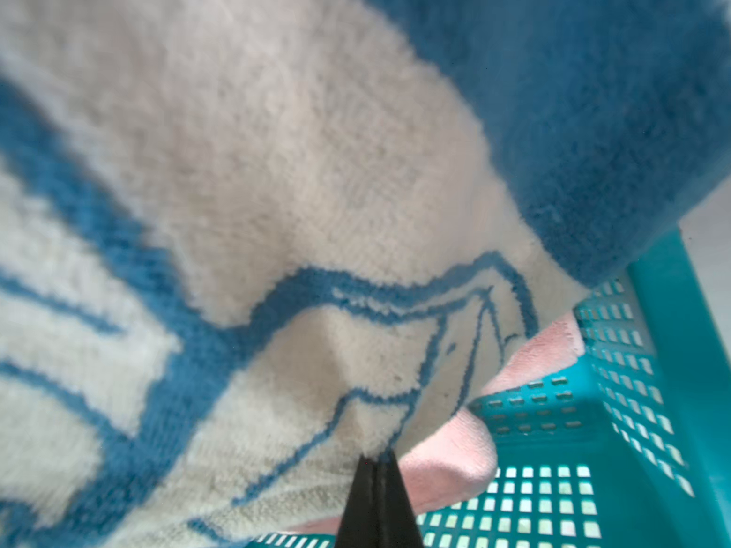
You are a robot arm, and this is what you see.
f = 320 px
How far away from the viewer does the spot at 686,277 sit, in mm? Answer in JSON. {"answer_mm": 102}
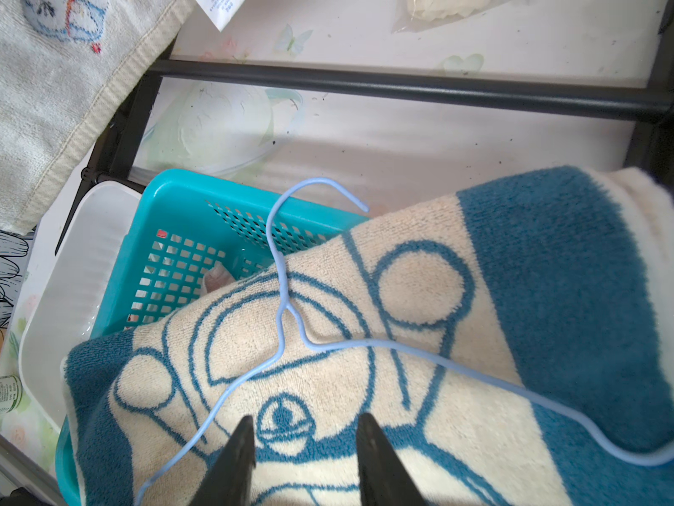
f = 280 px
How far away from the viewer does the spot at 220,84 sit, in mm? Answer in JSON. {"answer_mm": 363}
